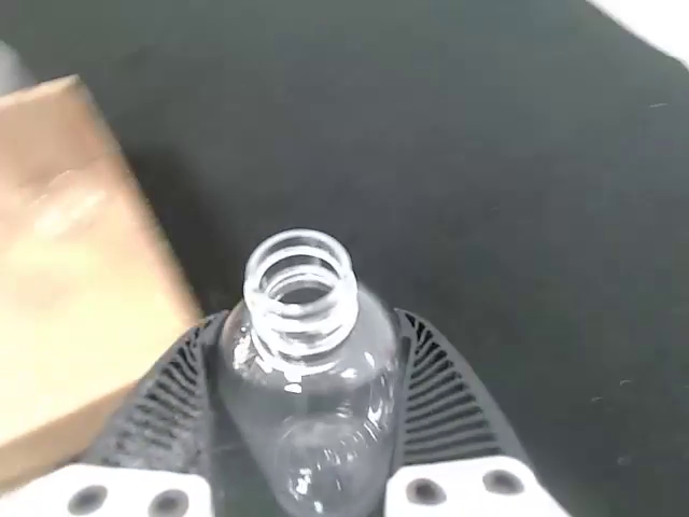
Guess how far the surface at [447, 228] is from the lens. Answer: 0.250 m
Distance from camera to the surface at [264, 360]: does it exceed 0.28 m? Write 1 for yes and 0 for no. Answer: 0
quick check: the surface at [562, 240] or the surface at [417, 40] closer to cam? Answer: the surface at [562, 240]
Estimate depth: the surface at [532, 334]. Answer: 0.231 m
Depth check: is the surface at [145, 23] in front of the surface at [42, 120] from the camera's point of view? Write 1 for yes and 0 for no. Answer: 0
